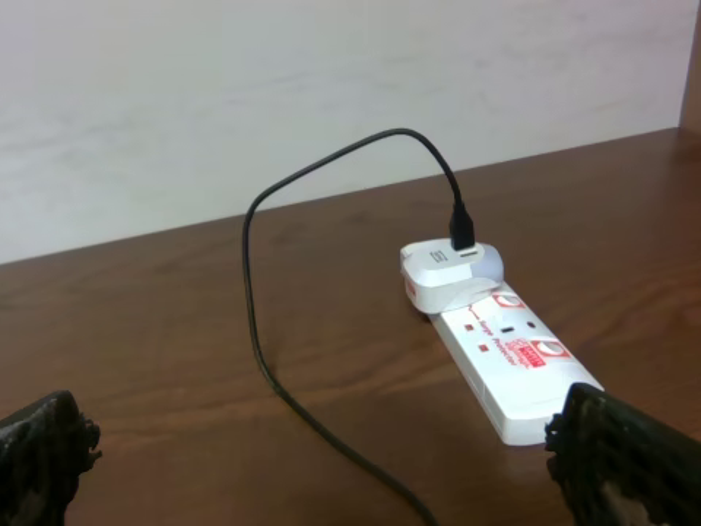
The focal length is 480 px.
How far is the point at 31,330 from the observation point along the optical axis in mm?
437

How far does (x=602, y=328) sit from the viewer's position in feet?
1.158

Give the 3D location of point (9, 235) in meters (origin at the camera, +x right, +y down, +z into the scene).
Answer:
(-0.427, -0.034, 0.556)

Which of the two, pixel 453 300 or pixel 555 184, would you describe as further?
pixel 555 184

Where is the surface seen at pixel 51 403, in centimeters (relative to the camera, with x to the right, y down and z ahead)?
(-5.6, 2.6, 8.3)

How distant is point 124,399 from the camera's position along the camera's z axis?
0.343 m

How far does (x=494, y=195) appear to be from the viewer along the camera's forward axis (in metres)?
0.554

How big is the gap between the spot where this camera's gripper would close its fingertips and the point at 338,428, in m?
0.218

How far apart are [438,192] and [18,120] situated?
489 mm

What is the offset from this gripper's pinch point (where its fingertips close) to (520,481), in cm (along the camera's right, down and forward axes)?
(9.8, 8.1, 16.4)

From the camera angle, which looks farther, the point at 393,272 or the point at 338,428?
the point at 393,272

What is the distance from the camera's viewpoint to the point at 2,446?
7.0 cm

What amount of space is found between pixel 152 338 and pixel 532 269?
337 millimetres

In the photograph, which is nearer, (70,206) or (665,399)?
(665,399)

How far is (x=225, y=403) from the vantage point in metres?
0.329

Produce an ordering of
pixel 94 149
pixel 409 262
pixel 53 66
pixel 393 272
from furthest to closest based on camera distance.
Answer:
pixel 94 149
pixel 53 66
pixel 393 272
pixel 409 262

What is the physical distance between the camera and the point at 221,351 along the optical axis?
0.378 metres

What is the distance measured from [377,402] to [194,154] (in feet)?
1.258

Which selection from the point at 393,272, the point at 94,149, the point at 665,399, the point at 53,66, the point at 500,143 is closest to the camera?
the point at 665,399

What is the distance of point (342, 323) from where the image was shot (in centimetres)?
39.1

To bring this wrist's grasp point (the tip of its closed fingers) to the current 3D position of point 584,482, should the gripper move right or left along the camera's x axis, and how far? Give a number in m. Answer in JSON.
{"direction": "right", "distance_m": 0.048}

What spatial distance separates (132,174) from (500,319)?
1.466ft

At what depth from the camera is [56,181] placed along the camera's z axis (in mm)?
536

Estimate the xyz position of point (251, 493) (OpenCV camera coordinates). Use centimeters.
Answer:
(-5.7, 13.2, 26.8)

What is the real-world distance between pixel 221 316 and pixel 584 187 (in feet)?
1.361

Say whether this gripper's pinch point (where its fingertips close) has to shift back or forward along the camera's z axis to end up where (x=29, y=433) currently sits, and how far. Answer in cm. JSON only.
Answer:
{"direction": "back", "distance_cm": 1.9}

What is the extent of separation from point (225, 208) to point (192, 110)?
0.125 metres
